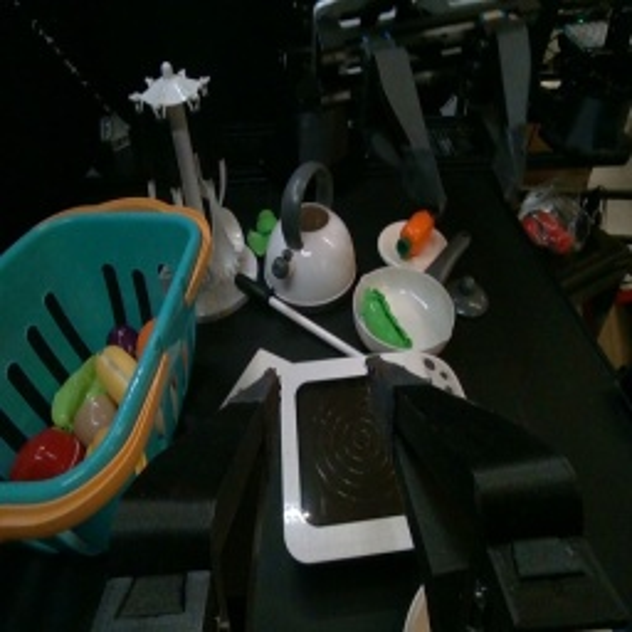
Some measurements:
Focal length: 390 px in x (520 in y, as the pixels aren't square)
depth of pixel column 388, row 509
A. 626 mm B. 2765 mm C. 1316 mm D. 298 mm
D
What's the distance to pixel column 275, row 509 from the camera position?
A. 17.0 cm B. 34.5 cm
B
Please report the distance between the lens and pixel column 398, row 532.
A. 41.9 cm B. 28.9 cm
B
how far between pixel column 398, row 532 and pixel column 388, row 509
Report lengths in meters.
0.014 m
